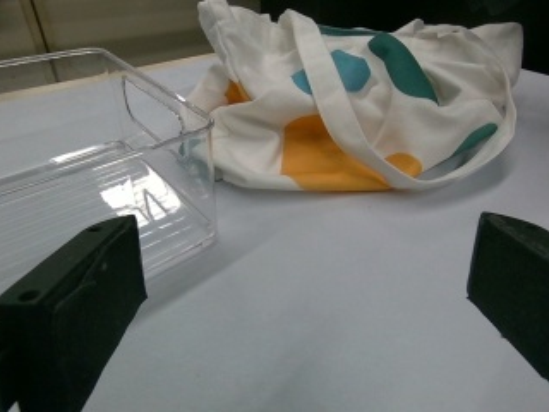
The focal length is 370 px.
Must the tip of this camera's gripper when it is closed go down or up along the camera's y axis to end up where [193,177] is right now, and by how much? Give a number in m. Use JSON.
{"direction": "up", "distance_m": 0.023}

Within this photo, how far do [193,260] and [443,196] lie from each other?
0.19 m

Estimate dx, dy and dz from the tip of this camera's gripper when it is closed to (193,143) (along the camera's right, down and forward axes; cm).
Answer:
(-4.9, -3.9, 7.2)

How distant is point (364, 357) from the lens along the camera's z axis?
0.569 feet

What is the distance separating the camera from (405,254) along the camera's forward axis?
8.94 inches

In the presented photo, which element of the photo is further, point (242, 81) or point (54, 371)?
point (242, 81)

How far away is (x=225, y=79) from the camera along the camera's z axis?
36.9cm

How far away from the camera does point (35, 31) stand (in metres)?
1.15

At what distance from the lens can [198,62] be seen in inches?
19.27

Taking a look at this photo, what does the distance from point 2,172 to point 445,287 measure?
0.31 metres

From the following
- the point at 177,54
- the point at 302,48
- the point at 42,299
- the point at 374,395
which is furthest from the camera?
the point at 177,54

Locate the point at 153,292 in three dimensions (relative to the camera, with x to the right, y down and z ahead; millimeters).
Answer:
(-63, 45, 194)

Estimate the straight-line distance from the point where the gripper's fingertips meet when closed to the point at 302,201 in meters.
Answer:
0.15

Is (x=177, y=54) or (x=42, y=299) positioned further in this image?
(x=177, y=54)

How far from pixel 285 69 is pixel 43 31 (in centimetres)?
122.3

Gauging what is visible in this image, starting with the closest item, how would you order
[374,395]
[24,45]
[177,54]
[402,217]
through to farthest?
[374,395], [402,217], [24,45], [177,54]

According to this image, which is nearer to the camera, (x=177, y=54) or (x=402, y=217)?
(x=402, y=217)

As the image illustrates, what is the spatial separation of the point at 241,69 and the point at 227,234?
0.13 metres

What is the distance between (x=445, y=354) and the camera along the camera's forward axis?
178 millimetres

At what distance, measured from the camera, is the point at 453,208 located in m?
0.27

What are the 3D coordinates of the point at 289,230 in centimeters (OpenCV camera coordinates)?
(0.9, 1.6, 23.8)

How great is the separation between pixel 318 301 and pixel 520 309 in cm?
12.6

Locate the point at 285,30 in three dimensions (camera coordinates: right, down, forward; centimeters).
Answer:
(1.0, -16.1, 34.0)

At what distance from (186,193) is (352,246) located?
0.348 feet

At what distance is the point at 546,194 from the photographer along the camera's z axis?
0.28 meters

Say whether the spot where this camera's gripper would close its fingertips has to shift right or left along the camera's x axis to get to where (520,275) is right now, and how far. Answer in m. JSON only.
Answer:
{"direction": "right", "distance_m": 0.043}

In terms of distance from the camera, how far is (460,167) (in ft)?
0.89
